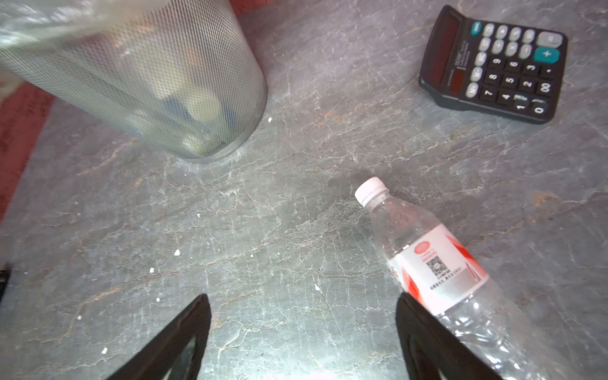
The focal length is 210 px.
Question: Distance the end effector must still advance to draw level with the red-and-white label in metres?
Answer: Roughly 0.068 m ahead of the tips.

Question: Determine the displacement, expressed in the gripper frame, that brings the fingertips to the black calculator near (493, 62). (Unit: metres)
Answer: Travel 0.231 m right, 0.094 m up and 0.221 m forward.

